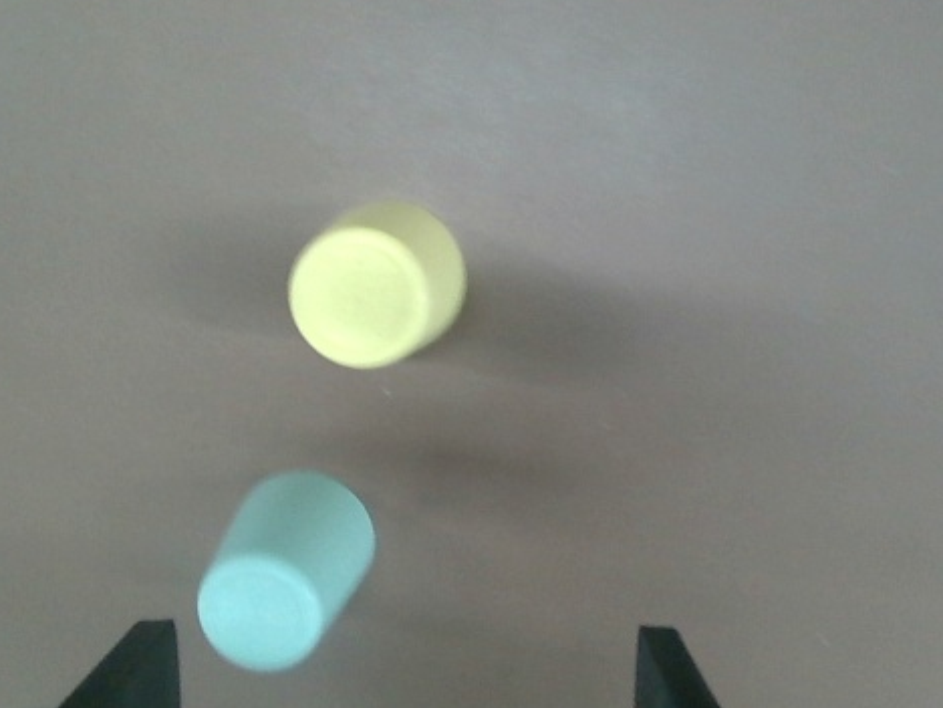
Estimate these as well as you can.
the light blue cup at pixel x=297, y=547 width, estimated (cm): 6
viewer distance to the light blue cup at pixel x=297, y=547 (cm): 35
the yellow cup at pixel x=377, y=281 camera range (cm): 31
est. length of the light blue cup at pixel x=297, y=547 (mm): 100
